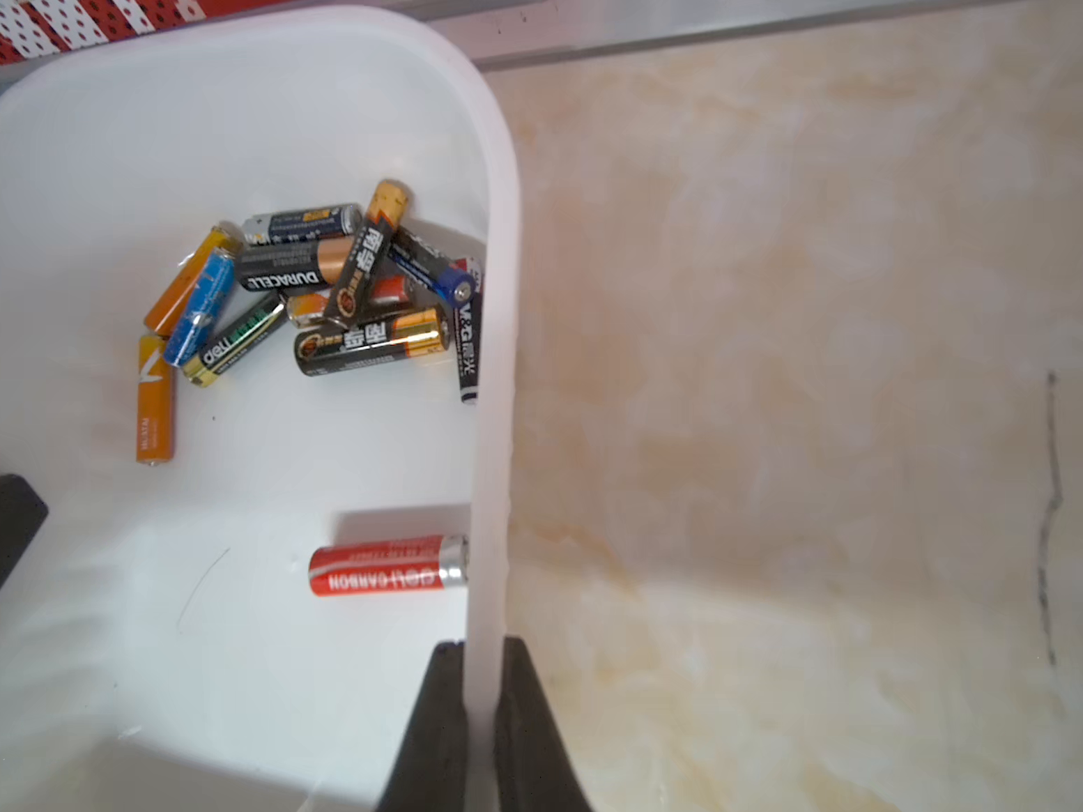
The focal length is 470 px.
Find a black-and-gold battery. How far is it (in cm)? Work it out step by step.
Pixel: (407, 335)
Edge pixels: (296, 357), (447, 327)
Apparent span = sqrt((447 - 296)^2 + (357 - 327)^2) = 154 px
Real span: about 5.0 cm
Distance from the camera = focal length * real span / apparent span = 470 * 5.0 / 154 = 15.3 cm
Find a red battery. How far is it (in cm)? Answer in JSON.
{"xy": [425, 562], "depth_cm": 13.6}
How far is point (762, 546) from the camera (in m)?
0.130
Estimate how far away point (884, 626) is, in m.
0.121
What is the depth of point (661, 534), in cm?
13.6
